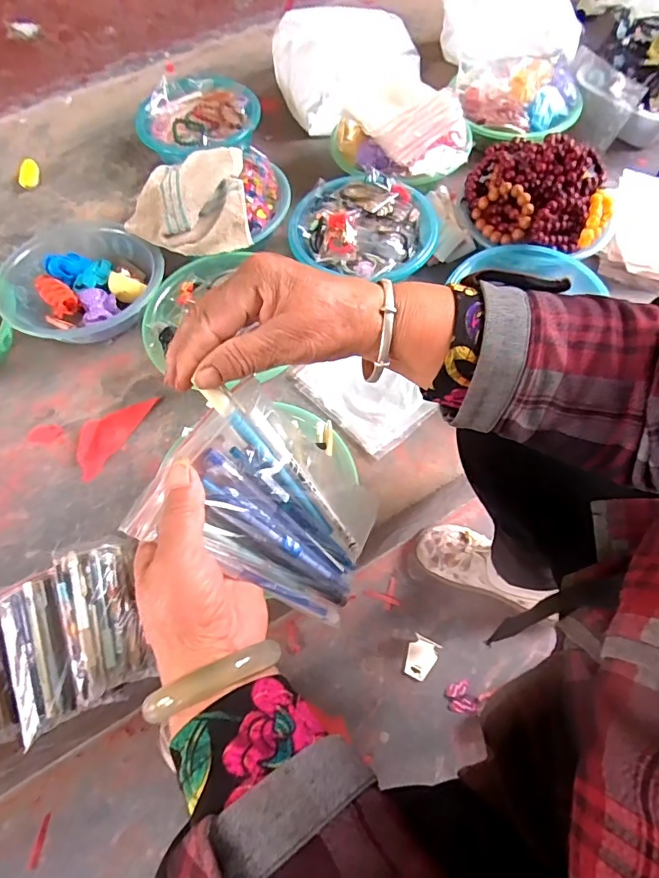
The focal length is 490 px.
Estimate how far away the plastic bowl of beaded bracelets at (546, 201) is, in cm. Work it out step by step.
Opposite edges: (462, 199), (612, 199)
Actual span: about 22.8 cm
Span in the image = 612 - 462 = 150 px
Depth = focal length * actual span / span in the image = 490 * 22.8 / 150 = 74.5 cm
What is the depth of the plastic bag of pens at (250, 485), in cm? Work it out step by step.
Opposite edges: (170, 450), (368, 537)
Actual span: about 14.3 cm
Span in the image = sqrt((368 - 170)^2 + (537 - 450)^2) = 216 px
Depth = focal length * actual span / span in the image = 490 * 14.3 / 216 = 32.4 cm
